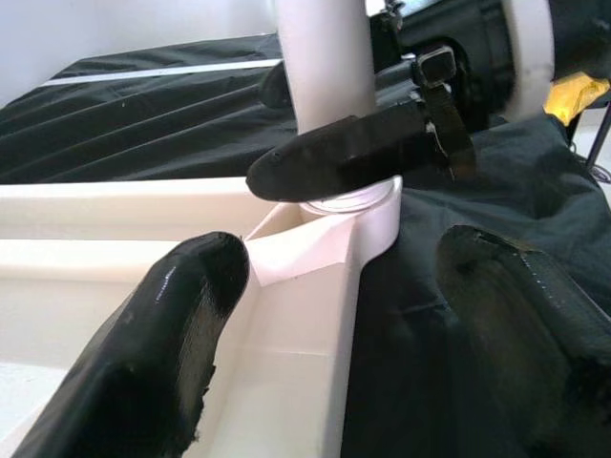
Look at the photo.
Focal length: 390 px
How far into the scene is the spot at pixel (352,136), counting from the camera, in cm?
13.1 centimetres
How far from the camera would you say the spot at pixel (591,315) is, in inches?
2.4 inches
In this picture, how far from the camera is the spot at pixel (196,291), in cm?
7.0 centimetres
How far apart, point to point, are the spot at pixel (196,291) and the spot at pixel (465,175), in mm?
102 millimetres
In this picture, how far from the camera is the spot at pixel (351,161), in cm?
13.1 centimetres
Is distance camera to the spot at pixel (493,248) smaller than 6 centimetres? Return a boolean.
False
